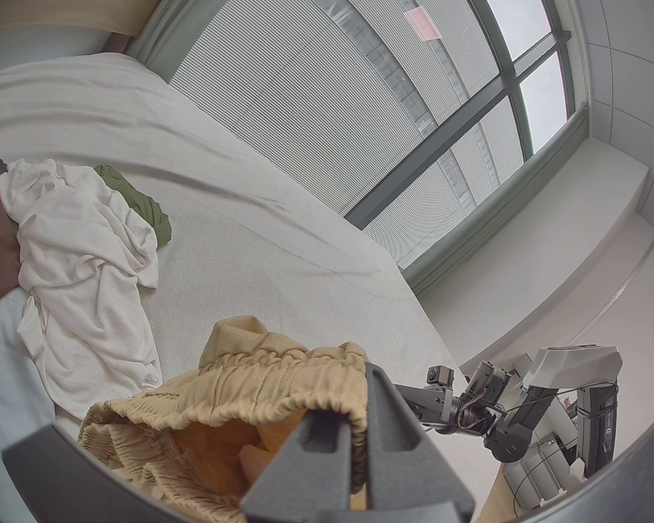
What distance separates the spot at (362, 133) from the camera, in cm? Approximately 118.6 cm.
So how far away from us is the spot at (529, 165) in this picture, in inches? Its depth is about 52.5 in.
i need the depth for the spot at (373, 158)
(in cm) Looks like 130.9 cm.
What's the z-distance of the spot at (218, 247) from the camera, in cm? Somewhere near 39.5 cm.
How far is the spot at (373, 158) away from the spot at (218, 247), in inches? Just about 47.9 in.
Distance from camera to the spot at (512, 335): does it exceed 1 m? Yes
